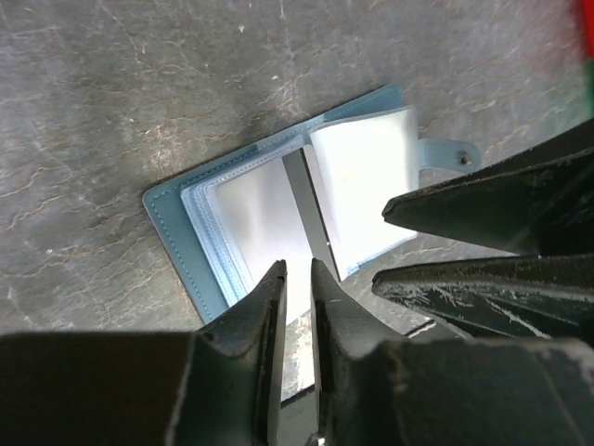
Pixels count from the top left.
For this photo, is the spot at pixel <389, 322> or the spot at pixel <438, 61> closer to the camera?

Checking the spot at pixel <389, 322> against the spot at pixel <438, 61>, the one with less depth is the spot at pixel <438, 61>.

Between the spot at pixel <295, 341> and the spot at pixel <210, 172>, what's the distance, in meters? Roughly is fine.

The spot at pixel <295, 341> and the spot at pixel <210, 172> sit about 0.12 metres from each other.

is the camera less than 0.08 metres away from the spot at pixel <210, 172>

no

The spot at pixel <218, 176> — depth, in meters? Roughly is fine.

The distance from the camera to the spot at pixel <218, 176> comes out to 0.16 metres.

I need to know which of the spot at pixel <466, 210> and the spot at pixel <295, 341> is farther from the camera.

Of the spot at pixel <466, 210> and the spot at pixel <295, 341>, the one with the larger depth is the spot at pixel <295, 341>.

